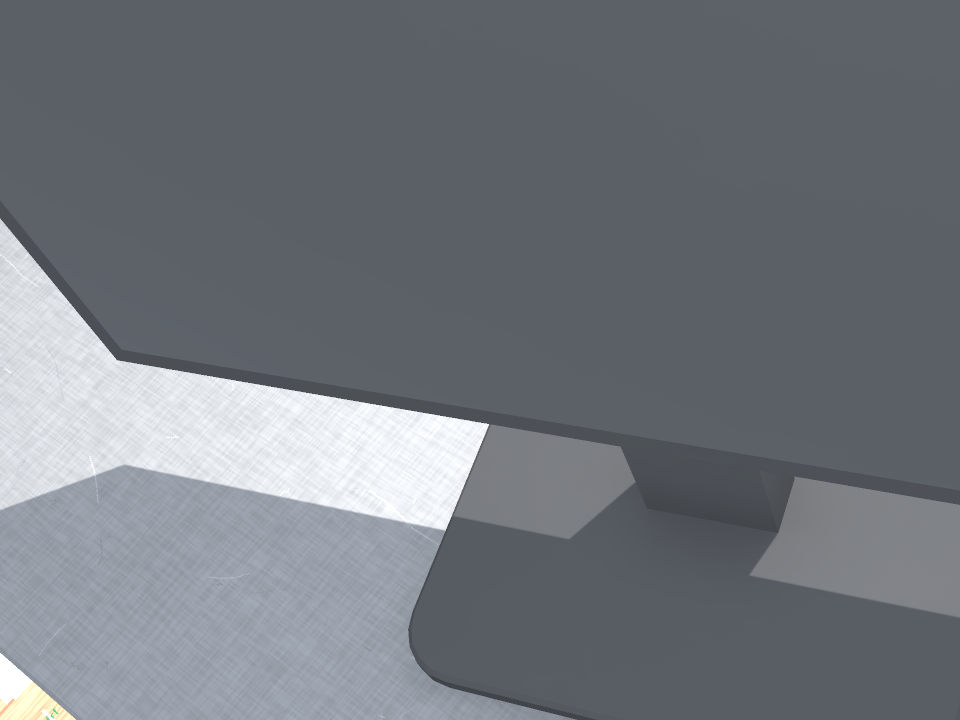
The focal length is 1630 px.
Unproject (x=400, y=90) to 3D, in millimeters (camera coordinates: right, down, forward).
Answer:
(-23, -77, 466)

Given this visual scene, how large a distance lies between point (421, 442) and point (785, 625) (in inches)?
7.50

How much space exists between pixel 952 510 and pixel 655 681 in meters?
0.131

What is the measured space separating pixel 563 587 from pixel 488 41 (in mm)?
284

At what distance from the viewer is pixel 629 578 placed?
0.649 meters

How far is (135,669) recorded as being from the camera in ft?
2.313

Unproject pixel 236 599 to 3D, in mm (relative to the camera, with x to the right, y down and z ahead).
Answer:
(-106, 104, 710)

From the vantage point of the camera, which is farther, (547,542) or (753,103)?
(547,542)

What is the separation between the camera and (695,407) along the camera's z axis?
0.560 m

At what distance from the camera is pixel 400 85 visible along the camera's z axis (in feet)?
1.523

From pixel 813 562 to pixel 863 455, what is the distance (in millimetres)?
95

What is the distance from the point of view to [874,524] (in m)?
0.631

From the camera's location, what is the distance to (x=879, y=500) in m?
0.636

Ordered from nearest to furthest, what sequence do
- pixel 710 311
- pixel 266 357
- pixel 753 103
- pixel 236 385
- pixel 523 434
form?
pixel 753 103
pixel 710 311
pixel 266 357
pixel 523 434
pixel 236 385

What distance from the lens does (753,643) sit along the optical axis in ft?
2.028

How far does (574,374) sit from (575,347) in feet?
0.061

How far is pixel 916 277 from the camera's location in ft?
1.490

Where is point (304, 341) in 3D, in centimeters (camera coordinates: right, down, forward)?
(-6.7, -0.7, 62.4)

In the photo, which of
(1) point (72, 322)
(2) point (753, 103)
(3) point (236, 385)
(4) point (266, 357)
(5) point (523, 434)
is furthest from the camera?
(1) point (72, 322)

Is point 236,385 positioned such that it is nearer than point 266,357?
No

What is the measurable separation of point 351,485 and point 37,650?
15.7 centimetres

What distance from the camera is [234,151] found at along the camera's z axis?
0.526 metres

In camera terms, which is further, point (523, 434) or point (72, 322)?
point (72, 322)
